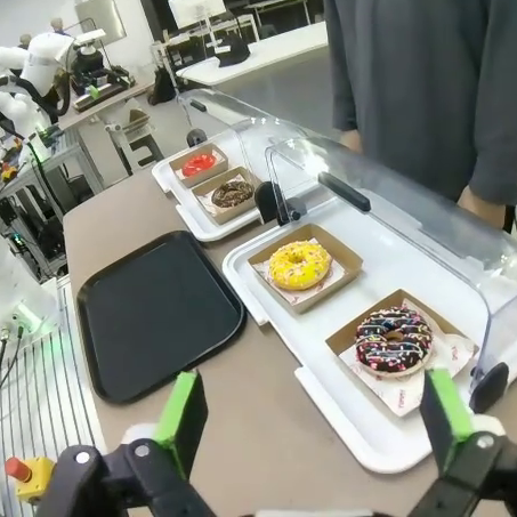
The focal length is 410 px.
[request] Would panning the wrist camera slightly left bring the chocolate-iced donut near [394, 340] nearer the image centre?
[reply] no
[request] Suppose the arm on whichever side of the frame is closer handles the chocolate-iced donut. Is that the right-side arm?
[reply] yes
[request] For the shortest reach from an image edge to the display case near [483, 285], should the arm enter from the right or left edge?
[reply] right
